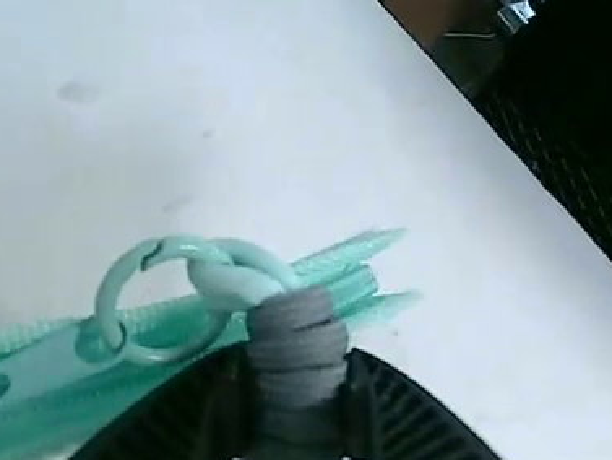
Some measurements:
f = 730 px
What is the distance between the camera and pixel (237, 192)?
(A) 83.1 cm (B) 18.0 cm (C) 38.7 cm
(C) 38.7 cm

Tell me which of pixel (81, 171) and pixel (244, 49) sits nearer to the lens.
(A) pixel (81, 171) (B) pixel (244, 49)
(A) pixel (81, 171)

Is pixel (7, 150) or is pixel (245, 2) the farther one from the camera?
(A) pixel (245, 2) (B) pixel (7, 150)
(A) pixel (245, 2)

